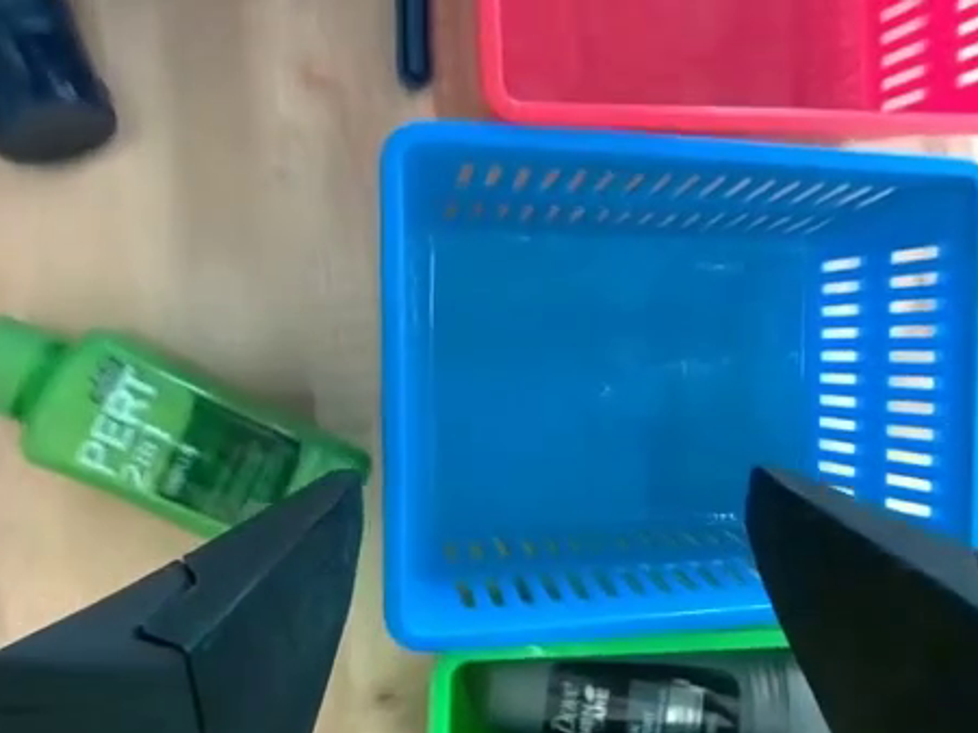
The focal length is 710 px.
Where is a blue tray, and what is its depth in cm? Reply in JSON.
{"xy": [681, 196], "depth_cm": 18.5}
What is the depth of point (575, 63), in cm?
21.0
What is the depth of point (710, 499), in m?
0.23
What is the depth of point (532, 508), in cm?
21.6
